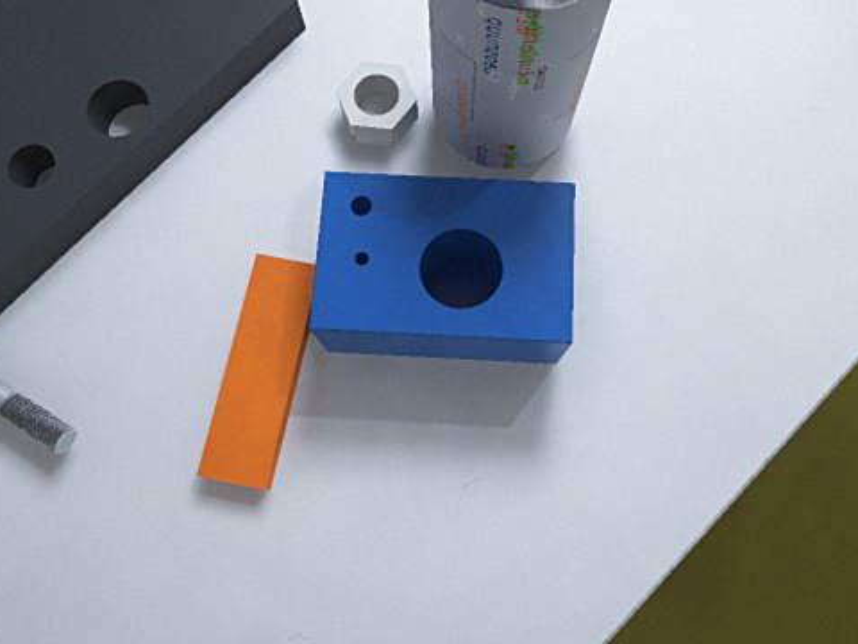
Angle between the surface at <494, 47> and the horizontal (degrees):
90
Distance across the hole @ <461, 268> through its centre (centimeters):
3
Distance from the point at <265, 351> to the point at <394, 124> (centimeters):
11
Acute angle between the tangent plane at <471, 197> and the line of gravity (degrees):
90
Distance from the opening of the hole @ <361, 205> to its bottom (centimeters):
1
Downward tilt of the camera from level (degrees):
77
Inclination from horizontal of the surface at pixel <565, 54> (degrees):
90
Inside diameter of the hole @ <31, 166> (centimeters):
2
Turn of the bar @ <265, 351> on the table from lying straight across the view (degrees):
79
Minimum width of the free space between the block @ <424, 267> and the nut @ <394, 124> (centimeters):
3
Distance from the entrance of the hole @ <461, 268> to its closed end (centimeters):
4
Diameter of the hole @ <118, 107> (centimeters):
3
